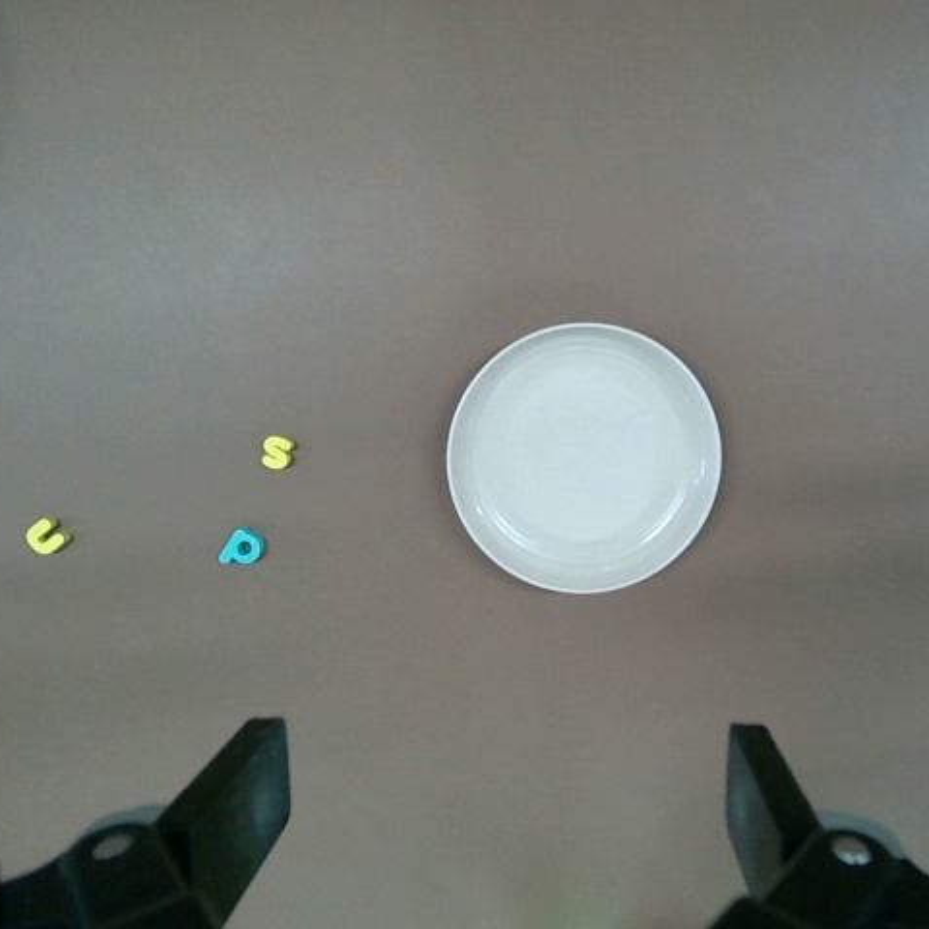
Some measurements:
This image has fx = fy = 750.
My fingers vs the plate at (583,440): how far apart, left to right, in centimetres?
2.9 centimeters right

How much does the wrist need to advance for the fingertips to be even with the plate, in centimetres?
about 40.0 centimeters

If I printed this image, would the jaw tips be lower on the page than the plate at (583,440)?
yes

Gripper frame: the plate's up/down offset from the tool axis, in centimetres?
3.4 centimeters up

